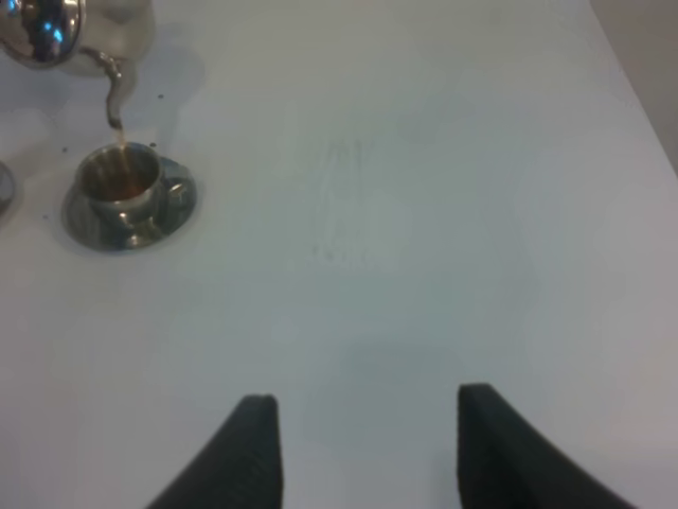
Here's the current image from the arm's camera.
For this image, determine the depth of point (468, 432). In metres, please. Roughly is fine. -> Around 0.11 m.
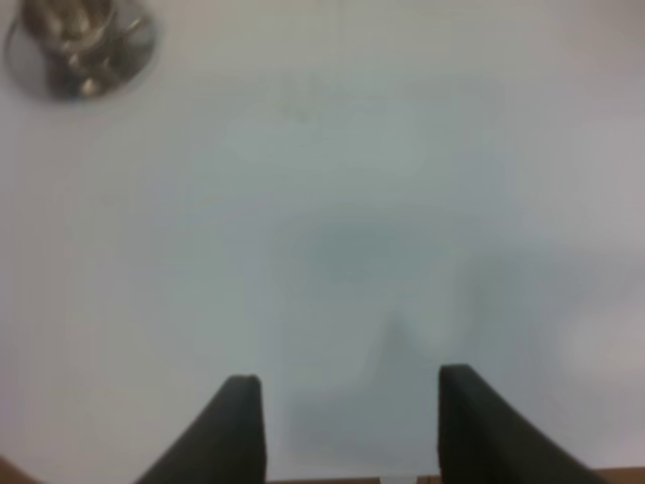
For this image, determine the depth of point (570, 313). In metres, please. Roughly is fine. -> Around 0.37 m.
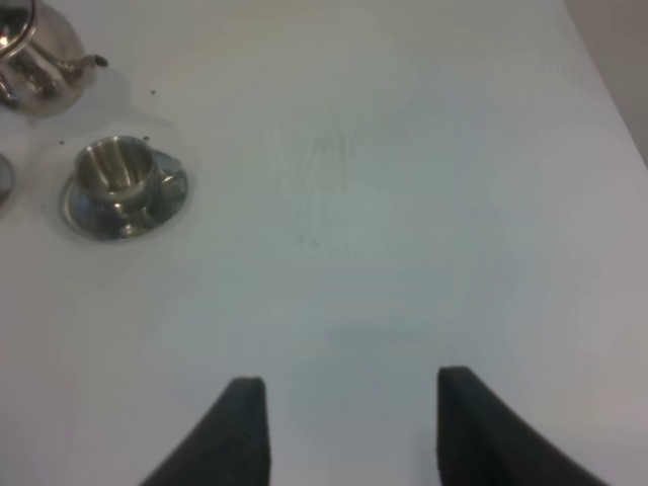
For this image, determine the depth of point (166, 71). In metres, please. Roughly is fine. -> Around 0.58 m.
